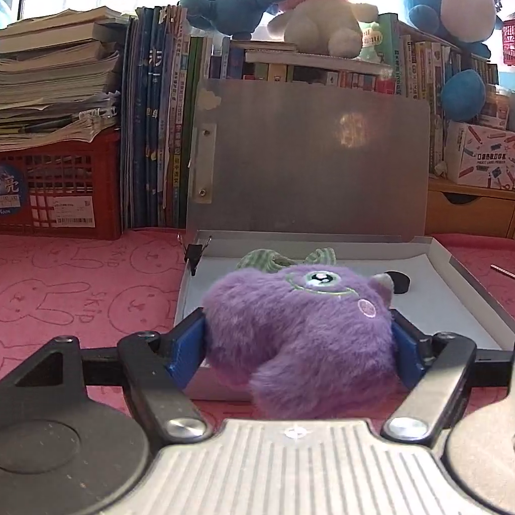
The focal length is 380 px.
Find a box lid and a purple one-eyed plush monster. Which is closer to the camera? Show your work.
Box lid: pixel (314, 155), depth ≈ 47.8 cm
Purple one-eyed plush monster: pixel (298, 319), depth ≈ 12.1 cm
Depths: 12.1 < 47.8
Closer to the camera: purple one-eyed plush monster
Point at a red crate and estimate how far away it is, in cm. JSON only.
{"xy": [17, 194], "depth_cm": 40.9}
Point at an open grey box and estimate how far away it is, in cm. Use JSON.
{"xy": [470, 279], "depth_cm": 38.4}
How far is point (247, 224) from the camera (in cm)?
47.0
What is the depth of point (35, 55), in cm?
34.7
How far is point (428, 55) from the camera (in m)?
0.523
